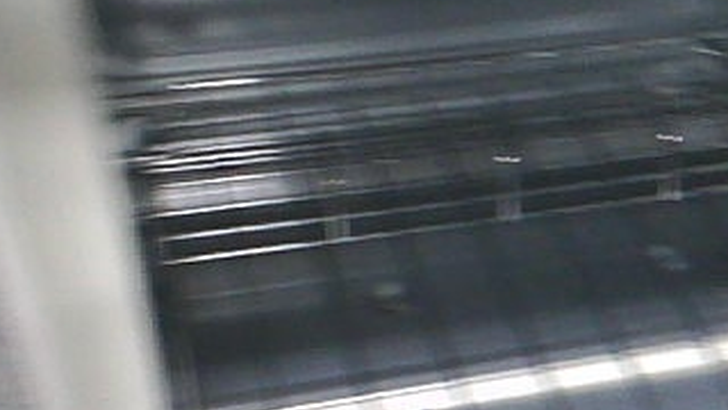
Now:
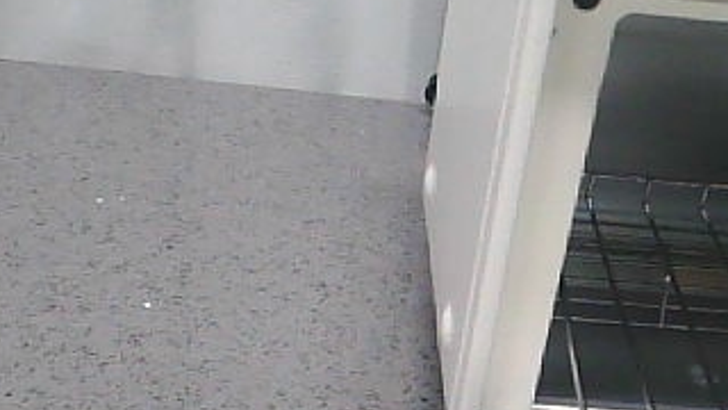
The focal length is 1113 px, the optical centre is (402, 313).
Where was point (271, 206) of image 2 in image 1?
out of view
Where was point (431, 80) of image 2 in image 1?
out of view
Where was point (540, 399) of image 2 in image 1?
out of view
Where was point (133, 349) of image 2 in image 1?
out of view
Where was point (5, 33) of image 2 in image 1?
out of view
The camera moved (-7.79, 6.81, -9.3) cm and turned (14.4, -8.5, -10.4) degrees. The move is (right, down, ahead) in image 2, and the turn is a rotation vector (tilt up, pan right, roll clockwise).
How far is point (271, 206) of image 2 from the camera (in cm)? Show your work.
In image 1: out of view, so can't triangulate
Depth by eye ≈ 58.8 cm
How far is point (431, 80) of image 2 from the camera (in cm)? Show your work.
In image 1: out of view, so can't triangulate
Depth by eye ≈ 71.3 cm
